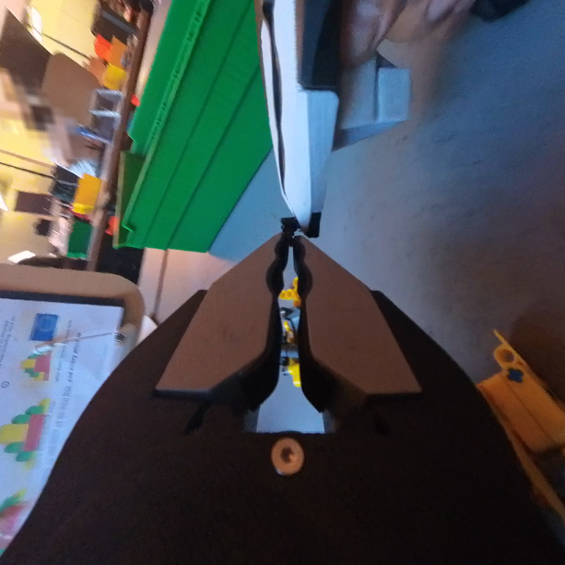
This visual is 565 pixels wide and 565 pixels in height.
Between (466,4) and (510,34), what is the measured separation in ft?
0.101

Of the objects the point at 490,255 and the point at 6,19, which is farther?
the point at 6,19

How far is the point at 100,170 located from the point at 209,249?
2024 millimetres

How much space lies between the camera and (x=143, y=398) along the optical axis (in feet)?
0.216

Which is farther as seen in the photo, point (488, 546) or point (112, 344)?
point (112, 344)

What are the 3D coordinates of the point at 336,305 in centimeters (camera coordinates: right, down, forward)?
(1.8, 0.7, 8.9)

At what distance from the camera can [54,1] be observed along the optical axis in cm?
419.9

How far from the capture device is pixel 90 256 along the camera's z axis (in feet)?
4.866

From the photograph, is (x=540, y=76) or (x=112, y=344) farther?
(x=112, y=344)

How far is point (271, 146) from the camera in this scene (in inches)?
10.84

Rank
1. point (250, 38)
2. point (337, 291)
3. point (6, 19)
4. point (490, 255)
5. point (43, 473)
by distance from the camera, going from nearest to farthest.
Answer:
1. point (337, 291)
2. point (490, 255)
3. point (250, 38)
4. point (43, 473)
5. point (6, 19)

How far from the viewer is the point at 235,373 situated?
70 mm

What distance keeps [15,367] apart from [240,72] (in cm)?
38.9

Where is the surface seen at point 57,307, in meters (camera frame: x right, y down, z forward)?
(-0.269, 0.028, 0.342)

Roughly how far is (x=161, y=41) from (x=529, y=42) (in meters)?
0.389

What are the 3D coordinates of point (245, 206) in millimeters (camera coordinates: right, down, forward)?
(-41, -86, 303)

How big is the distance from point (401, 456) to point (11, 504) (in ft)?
1.442

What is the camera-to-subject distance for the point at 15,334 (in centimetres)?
32.9

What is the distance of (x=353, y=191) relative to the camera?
0.186 metres

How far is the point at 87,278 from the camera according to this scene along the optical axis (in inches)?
13.97

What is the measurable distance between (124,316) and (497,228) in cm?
38.2

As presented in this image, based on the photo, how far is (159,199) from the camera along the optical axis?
27.5 centimetres

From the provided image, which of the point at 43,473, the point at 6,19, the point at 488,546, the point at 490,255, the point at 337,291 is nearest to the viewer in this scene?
the point at 488,546
